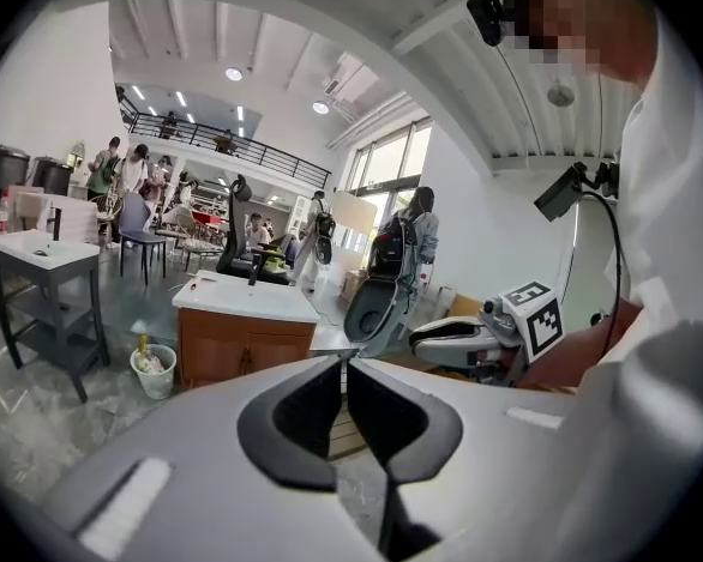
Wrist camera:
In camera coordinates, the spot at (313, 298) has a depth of 2.75 metres.
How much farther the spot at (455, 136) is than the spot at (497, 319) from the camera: 1.30 metres.
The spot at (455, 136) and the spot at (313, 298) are 2.84 metres apart.
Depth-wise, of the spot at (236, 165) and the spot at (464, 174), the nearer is the spot at (464, 174).
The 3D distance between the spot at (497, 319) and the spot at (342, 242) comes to 3.89 metres.
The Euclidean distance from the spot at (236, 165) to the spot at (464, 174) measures 6.43 metres.
